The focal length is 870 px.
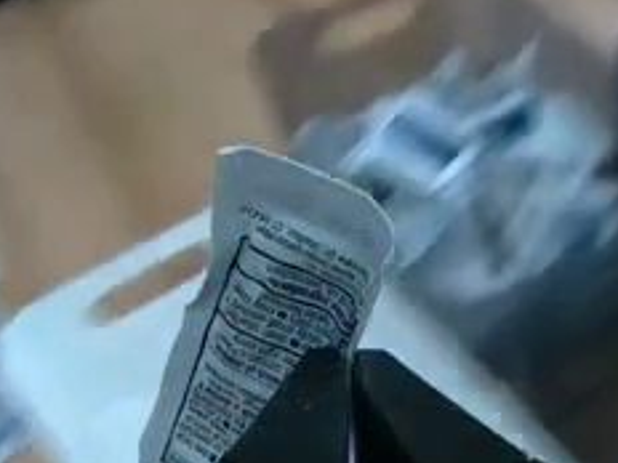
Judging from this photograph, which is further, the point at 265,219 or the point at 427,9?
the point at 427,9

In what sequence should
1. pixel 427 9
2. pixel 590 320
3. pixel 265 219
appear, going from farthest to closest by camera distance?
1. pixel 427 9
2. pixel 590 320
3. pixel 265 219

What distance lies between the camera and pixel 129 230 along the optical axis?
46.8 cm

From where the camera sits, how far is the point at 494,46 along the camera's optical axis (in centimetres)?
45.8

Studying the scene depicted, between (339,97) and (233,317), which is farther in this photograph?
(339,97)

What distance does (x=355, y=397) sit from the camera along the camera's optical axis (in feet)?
0.307

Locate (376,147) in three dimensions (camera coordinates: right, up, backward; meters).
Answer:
(0.033, 0.041, -0.426)

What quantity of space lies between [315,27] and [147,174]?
128 mm

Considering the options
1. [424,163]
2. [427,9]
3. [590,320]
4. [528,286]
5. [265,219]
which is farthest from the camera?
[427,9]

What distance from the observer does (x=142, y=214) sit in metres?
0.474

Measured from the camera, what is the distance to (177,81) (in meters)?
0.547

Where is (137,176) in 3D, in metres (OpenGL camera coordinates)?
(-0.099, 0.031, -0.494)

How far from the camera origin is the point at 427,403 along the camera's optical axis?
9.0 cm

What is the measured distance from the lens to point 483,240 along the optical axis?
39.5cm

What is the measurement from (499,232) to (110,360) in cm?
18.3

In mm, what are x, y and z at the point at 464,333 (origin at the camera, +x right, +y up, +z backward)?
(57, -38, -318)

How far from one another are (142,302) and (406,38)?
20.4 centimetres

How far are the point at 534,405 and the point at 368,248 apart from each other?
0.287 m

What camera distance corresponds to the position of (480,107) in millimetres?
435

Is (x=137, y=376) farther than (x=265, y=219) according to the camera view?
Yes

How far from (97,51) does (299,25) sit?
19.2cm

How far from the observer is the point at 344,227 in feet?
0.353
